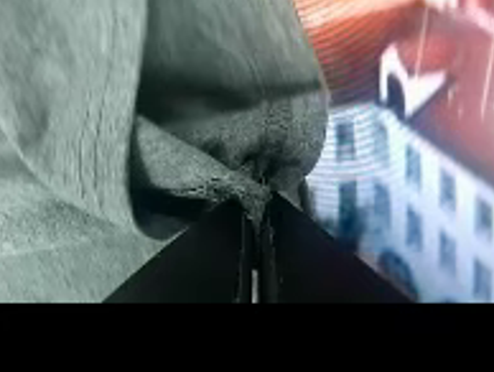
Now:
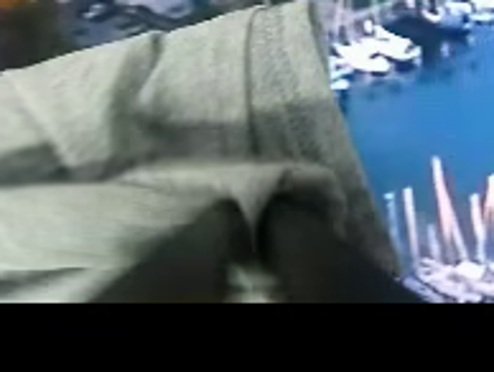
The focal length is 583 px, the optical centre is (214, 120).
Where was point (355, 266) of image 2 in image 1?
on the gripper
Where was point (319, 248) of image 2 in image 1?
on the gripper
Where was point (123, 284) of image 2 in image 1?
on the gripper
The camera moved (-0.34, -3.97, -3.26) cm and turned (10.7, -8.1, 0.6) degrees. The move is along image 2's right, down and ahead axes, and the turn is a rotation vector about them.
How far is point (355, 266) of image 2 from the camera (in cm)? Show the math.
Same point in image 1: it moves with the camera, so can't triangulate
Estimated depth: about 11.4 cm
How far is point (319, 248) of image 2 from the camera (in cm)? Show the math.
Same point in image 1: it moves with the camera, so can't triangulate
Estimated depth: about 12.4 cm
